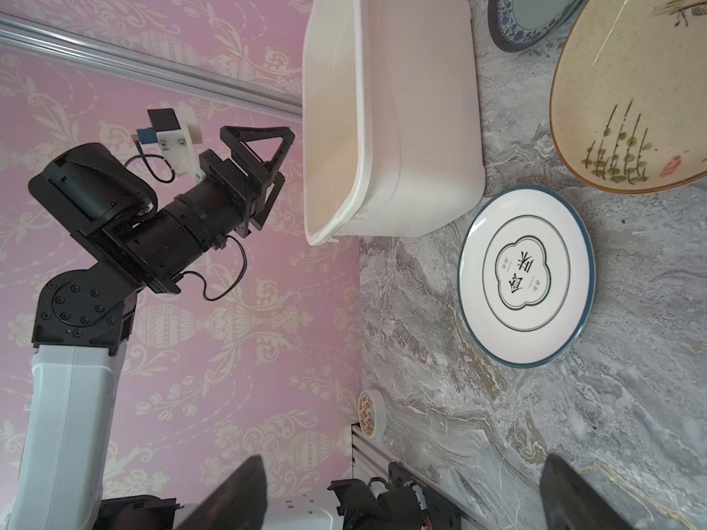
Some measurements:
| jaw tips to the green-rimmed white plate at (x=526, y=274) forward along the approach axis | 26.3 cm |
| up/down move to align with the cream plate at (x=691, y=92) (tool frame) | up: 10.0 cm |
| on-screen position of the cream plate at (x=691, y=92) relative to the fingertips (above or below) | above |
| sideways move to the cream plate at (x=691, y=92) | right: 20.5 cm |
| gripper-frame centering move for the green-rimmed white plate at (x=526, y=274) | right: 13.5 cm / down: 5.9 cm |
